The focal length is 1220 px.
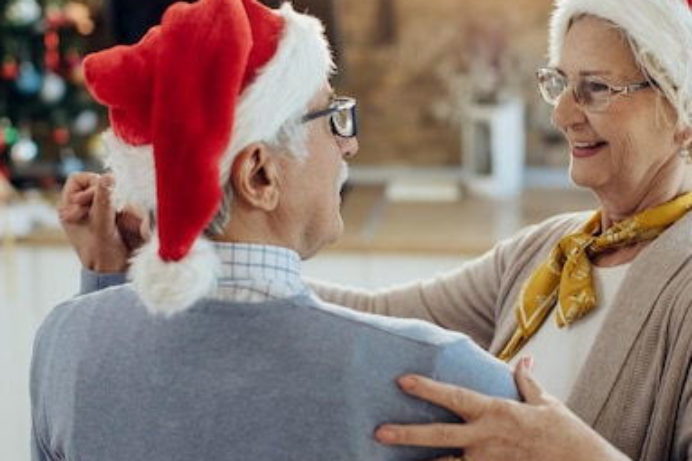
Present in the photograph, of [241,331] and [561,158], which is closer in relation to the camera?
[241,331]

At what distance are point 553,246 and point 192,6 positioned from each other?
0.78m

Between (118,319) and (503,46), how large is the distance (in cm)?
258

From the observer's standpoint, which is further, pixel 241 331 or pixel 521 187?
pixel 521 187

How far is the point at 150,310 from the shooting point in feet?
4.00

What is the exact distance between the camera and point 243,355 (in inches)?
47.5

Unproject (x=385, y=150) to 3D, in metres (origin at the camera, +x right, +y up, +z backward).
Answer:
(0.12, 0.25, -3.84)

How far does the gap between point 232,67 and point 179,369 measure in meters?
0.30

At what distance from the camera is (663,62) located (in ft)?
5.24

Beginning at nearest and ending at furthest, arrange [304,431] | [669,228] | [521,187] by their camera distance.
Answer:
1. [304,431]
2. [669,228]
3. [521,187]

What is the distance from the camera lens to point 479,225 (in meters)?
3.25

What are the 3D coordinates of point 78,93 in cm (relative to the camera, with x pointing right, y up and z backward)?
(-75, 38, -344)

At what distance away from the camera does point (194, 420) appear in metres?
1.21

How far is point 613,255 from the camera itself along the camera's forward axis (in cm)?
171

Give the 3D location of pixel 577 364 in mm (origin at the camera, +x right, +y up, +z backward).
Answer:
(314, -182, -1658)

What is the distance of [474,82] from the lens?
3.71 m

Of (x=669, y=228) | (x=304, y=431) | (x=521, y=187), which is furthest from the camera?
(x=521, y=187)

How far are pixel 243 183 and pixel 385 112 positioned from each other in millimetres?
2594

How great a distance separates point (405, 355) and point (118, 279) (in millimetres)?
543

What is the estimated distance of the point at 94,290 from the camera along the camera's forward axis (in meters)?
1.60

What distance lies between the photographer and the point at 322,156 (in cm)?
131

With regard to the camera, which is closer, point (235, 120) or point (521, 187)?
point (235, 120)

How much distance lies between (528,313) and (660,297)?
0.83ft
